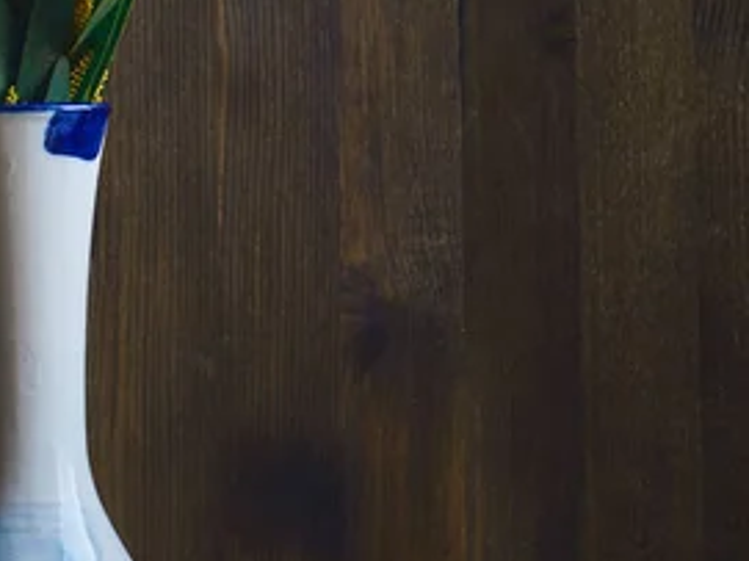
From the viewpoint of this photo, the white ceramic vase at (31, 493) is 98 cm away.
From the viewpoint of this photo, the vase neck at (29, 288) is 99 cm away.
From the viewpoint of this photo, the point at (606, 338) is 117 cm away.
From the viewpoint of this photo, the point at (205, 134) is 117 cm away.
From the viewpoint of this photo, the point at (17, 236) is 99 cm away.
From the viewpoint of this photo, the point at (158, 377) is 116 cm away.
